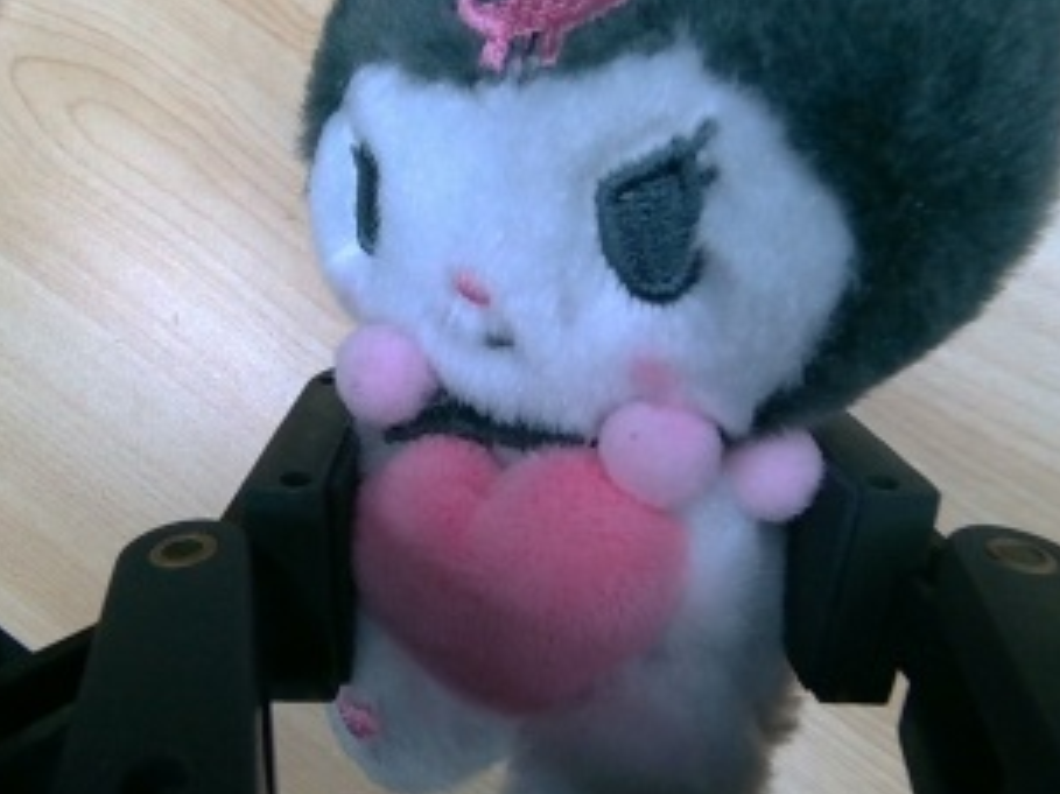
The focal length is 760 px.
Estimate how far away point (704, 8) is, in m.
0.06
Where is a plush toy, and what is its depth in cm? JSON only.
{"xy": [680, 183], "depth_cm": 6.1}
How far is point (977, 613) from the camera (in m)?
0.06
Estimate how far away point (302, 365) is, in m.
0.20
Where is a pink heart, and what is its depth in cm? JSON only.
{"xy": [516, 561], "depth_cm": 7.3}
